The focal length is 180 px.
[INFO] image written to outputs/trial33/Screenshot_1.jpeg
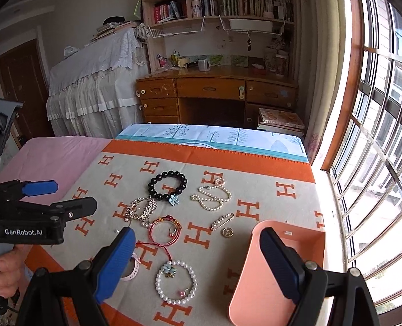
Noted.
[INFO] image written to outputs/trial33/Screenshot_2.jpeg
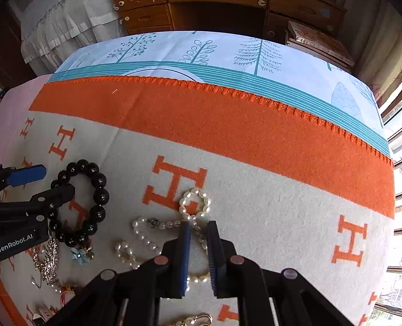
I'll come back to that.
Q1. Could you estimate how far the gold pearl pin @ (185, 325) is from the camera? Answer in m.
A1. 0.092

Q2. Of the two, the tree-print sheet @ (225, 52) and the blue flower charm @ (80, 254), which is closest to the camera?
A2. blue flower charm

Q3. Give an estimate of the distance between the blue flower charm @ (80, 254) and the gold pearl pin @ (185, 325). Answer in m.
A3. 0.109

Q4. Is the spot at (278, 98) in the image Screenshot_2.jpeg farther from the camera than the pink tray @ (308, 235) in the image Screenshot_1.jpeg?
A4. No

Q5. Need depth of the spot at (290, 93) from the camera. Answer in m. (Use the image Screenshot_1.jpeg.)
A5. 0.967

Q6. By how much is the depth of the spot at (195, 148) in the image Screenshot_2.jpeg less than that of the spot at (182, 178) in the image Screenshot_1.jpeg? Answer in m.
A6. 0.252

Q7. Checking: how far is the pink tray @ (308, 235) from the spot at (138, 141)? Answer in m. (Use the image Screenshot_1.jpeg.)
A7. 0.553

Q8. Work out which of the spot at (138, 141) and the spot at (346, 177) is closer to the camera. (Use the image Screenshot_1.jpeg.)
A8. spot at (138, 141)

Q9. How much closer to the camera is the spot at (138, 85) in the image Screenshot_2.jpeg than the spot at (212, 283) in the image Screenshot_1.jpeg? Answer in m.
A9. 0.035

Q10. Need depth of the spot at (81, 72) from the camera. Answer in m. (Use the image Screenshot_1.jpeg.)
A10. 1.286

